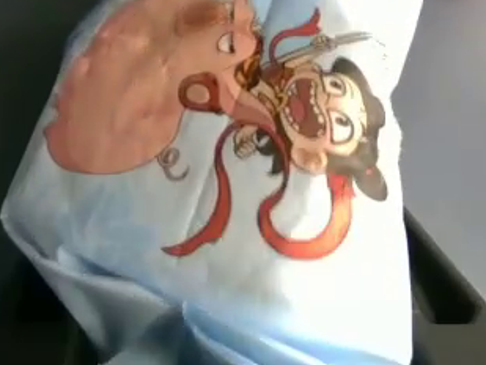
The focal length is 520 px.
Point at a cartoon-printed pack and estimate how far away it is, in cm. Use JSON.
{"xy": [203, 206], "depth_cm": 8.3}
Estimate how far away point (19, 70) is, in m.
0.235
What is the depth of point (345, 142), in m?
0.086
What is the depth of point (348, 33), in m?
0.096
